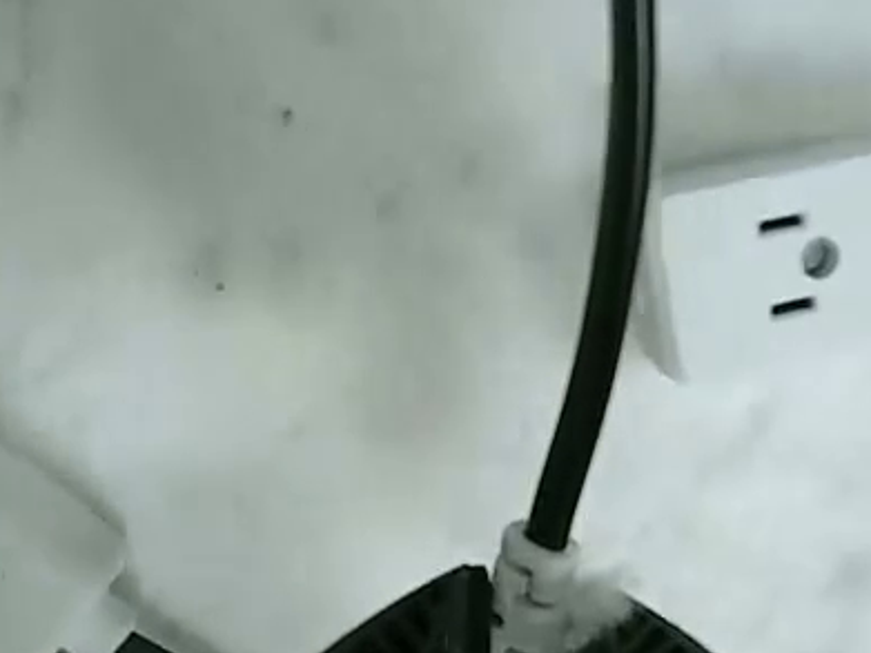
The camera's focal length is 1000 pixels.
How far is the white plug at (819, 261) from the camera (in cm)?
14.1
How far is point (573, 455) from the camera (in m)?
0.12
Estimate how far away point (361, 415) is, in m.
0.17
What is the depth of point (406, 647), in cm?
11.6
